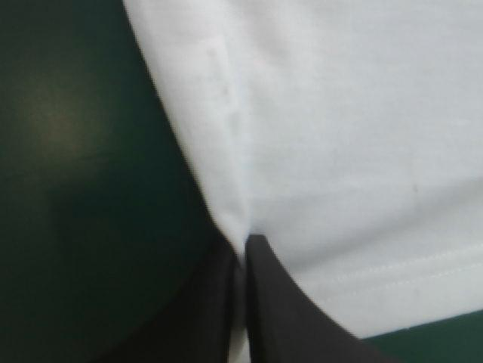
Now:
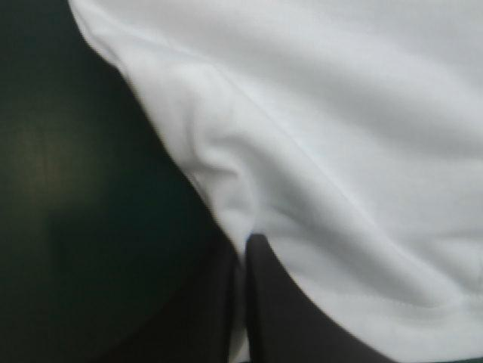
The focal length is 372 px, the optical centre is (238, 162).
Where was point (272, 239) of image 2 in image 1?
moved
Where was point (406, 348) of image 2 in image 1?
[431, 284]
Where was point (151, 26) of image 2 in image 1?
out of view
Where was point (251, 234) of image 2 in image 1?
moved
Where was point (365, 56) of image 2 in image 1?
out of view
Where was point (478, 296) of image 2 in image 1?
out of view
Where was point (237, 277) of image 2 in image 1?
on the gripper
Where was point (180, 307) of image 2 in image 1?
on the gripper
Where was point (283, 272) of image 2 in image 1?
on the gripper
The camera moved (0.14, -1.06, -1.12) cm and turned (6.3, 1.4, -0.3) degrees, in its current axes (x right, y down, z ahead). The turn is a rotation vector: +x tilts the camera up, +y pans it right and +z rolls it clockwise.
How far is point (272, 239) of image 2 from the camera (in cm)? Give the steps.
In image 1: it moved, so can't triangulate
Depth by eye ≈ 11.6 cm
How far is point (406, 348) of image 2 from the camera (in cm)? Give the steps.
In image 1: (431, 284)
Lens distortion: small
With the camera's turn undone = (431, 284) rotated by (-6.3, -1.4, 0.3) degrees = (427, 330)
Parallax in x = 427 - 406 = 21 px
Pixels from centre = 427 - 238 = 189 px
Depth = (focal length * move right - pixels from centre * move ahead) / parallax = (372 * 0.14 - 189 * (-1.12)) / 21 = (52.08 - (-211.68)) / 21 = 263.76 / 21 = 12.6 cm
